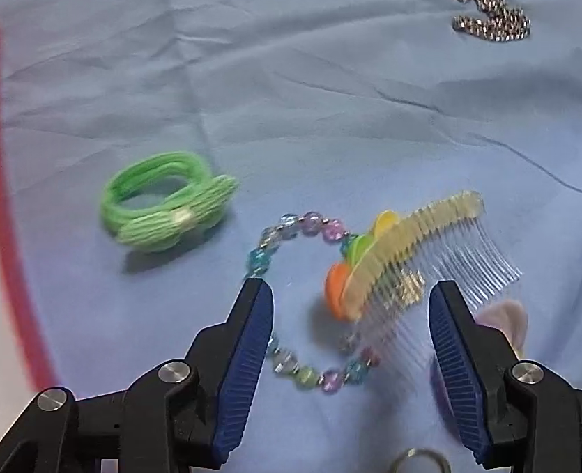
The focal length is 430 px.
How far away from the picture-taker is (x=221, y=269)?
0.160 metres

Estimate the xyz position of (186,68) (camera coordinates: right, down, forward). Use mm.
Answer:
(-51, -77, 188)

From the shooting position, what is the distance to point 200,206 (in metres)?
0.148

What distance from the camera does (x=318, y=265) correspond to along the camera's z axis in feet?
0.538

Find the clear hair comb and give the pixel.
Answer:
(426, 253)

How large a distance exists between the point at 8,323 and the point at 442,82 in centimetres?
22.9

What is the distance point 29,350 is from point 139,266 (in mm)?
54

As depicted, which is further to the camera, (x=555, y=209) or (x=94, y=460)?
(x=555, y=209)

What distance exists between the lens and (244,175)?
17.4 cm

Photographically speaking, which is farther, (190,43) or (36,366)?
(190,43)

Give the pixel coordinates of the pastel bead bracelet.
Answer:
[301,302]

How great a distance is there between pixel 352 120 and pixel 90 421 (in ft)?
0.522

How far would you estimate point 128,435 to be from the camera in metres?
0.066

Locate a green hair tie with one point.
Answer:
(165, 208)

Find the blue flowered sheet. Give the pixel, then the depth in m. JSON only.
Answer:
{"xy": [301, 37], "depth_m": 0.200}

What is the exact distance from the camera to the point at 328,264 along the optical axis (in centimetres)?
16.4

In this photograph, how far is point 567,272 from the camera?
169mm

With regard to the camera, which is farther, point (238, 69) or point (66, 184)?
point (238, 69)

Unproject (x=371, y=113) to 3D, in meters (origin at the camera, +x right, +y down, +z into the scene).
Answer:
(0.037, -0.057, 0.190)

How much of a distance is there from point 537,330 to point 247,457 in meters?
0.128

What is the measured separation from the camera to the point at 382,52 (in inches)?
8.01
